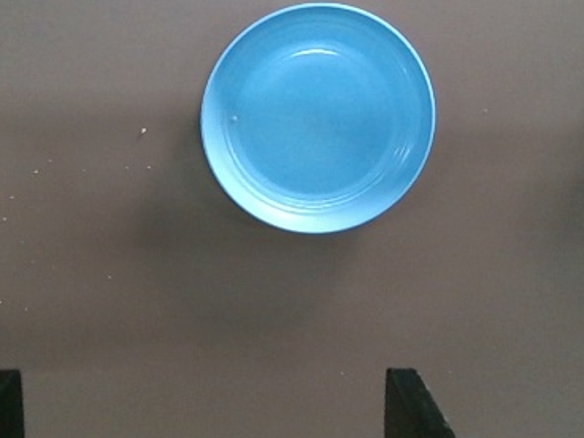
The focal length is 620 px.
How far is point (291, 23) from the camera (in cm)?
50.9
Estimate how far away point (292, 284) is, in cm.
57.8
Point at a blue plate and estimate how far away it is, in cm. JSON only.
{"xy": [319, 110], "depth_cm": 53.3}
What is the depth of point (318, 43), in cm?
51.8
